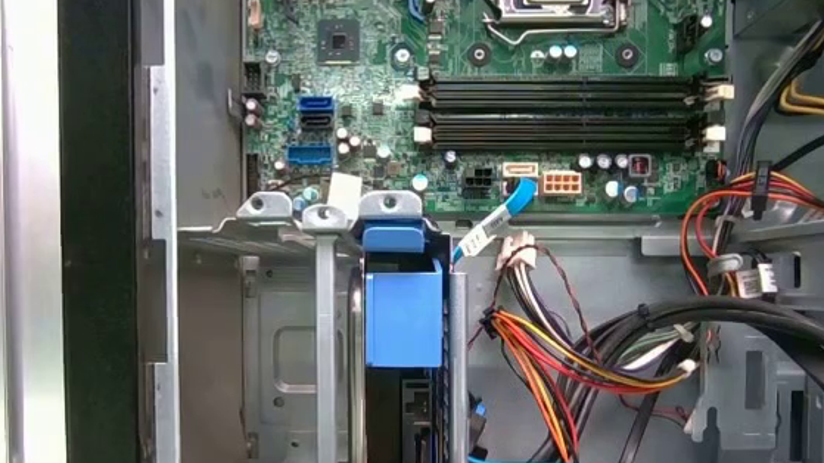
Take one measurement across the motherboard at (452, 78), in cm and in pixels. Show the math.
Real span ≈ 24.0 cm
Opposite edges: (243, 78), (724, 78)
Apparent span = 724 - 243 = 481 px
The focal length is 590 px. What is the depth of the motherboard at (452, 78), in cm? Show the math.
Distance from the camera = focal length × real span / apparent span = 590 × 24.0 / 481 = 29.4 cm
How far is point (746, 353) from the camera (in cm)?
25.9
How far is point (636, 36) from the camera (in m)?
0.30
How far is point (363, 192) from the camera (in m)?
0.30
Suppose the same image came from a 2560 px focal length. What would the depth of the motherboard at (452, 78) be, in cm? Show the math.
Distance from the camera = focal length × real span / apparent span = 2560 × 24.0 / 481 = 127.7 cm
